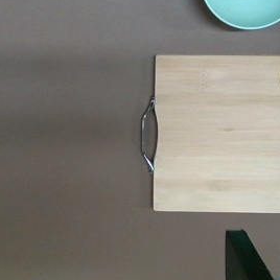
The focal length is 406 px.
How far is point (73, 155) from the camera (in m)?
0.607
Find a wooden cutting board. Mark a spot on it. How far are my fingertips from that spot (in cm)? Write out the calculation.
Where the fingertips would meet: pixel (107, 237), depth ≈ 16.4 cm
Wooden cutting board: pixel (246, 137), depth ≈ 58.5 cm
Ahead = object depth - fingertip depth = 58.5 - 16.4 = 42.1 cm
Right of the fingertips ≈ 17.3 cm
Down from the fingertips ≈ 0.8 cm
Straight-line distance = sqrt(ahead^2 + right^2 + down^2) = sqrt(42.1^2 + 17.3^2 + 0.8^2) = 45.5 cm
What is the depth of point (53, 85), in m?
0.587
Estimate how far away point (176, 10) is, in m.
0.562
